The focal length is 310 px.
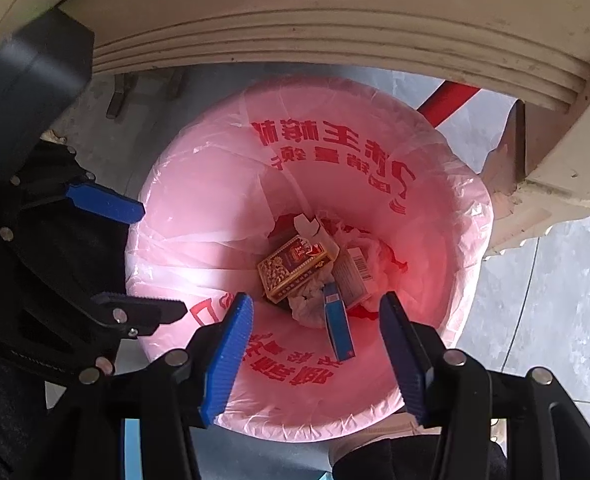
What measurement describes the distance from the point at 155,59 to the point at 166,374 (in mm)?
164

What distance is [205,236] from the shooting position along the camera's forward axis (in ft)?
0.989

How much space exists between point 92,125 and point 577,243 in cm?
116.3

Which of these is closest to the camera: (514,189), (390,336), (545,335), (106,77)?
(390,336)

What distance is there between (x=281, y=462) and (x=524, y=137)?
54.8 cm

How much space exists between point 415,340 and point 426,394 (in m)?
0.019

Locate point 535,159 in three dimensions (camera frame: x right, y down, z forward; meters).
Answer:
(0.122, -0.040, 0.118)

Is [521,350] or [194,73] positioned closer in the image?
[521,350]

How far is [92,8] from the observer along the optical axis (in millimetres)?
94

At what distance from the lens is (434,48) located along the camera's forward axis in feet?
0.278

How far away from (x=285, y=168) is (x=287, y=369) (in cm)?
19.4

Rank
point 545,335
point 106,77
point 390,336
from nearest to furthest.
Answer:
point 390,336 → point 545,335 → point 106,77

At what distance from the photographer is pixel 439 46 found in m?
0.083

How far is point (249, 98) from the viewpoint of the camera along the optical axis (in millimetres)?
222

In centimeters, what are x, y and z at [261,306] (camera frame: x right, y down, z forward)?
(-4.0, 8.0, 36.6)

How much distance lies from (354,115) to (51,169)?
0.210 metres

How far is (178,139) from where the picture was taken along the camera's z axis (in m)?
0.232

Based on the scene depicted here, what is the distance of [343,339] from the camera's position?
27.7cm

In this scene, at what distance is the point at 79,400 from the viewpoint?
0.057m

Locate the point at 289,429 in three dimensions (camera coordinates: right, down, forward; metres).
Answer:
(-0.005, 0.116, 0.164)

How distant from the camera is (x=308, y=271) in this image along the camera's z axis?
357 millimetres

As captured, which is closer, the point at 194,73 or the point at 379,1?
the point at 379,1

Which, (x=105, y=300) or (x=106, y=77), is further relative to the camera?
(x=106, y=77)
